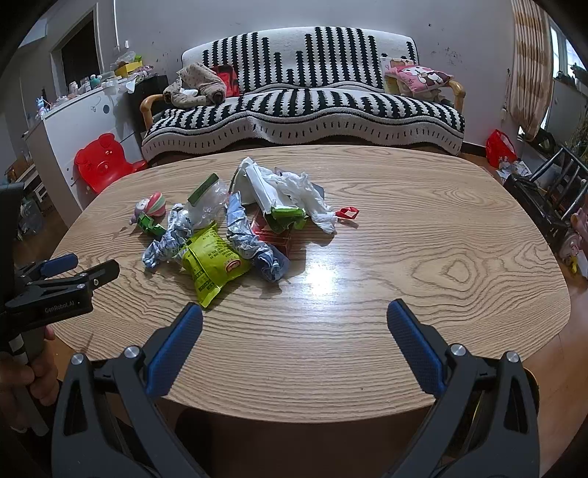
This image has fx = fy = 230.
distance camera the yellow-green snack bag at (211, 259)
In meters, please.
Roughly 0.238 meters from the viewpoint.
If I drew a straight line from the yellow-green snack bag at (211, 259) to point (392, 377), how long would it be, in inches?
Just about 8.8 inches.
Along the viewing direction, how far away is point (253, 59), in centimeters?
105.8 centimeters, roughly.
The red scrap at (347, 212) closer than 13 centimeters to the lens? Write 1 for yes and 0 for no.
0
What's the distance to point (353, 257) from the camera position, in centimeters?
I'd estimate 27.2 centimeters.
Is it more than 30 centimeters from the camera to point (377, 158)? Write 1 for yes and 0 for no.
1
